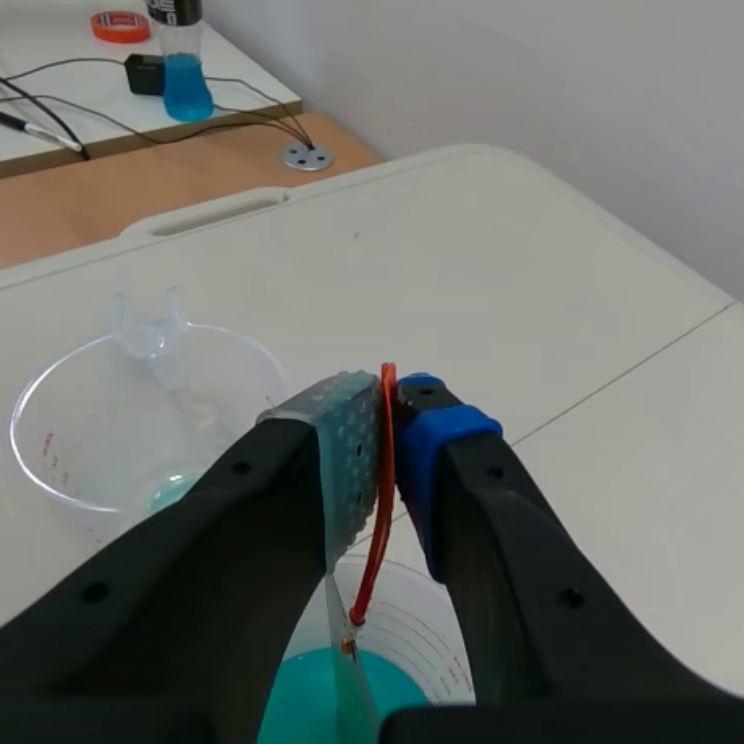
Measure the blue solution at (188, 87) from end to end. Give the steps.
True size ≈ 8.8 cm
Endpoints: (188, 54), (188, 120)
Size in the image = 120 - 54 = 66 px
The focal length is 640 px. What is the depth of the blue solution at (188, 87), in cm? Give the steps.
Depth = focal length * true size / size in the image = 640 * 8.8 / 66 = 85.3 cm
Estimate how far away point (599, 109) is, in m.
0.64
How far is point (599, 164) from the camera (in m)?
0.67
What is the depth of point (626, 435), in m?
0.37
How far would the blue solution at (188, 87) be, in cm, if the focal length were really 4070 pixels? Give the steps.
Depth = focal length * true size / size in the image = 4070 * 8.8 / 66 = 542.7 cm
